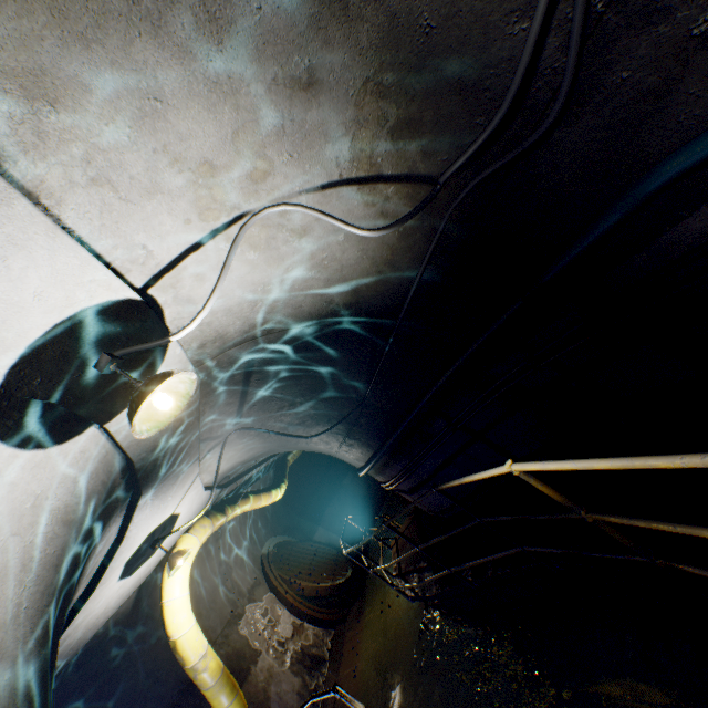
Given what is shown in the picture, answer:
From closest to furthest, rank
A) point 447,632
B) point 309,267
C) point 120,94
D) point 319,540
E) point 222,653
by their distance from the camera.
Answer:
point 120,94, point 309,267, point 447,632, point 222,653, point 319,540

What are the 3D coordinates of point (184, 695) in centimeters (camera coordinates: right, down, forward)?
(-298, 600, 622)

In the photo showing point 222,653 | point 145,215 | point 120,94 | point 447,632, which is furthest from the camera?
point 222,653

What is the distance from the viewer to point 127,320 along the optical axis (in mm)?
2227

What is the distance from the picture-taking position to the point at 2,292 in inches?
59.1

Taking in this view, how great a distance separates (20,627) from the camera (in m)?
2.13

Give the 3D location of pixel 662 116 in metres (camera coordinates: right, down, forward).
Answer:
(1.33, -1.03, 1.53)

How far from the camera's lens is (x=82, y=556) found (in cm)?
310

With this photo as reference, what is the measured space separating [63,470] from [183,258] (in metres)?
1.71

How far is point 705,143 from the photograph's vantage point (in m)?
1.45

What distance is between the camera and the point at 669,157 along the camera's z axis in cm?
157

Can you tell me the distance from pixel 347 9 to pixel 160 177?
1139 millimetres

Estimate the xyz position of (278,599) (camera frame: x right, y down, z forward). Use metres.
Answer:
(-1.98, 6.41, 9.27)

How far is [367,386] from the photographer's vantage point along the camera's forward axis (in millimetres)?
4953

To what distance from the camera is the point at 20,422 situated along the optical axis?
2.02 meters

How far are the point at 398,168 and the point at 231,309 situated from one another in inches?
72.1

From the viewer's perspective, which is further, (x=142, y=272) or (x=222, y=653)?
(x=222, y=653)

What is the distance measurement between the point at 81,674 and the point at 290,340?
6030 millimetres

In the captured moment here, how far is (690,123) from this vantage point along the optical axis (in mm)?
1505

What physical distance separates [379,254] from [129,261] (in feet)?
5.92

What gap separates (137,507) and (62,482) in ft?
5.65

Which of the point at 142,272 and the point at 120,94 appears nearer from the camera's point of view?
the point at 120,94

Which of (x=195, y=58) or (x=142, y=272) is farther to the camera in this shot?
(x=142, y=272)
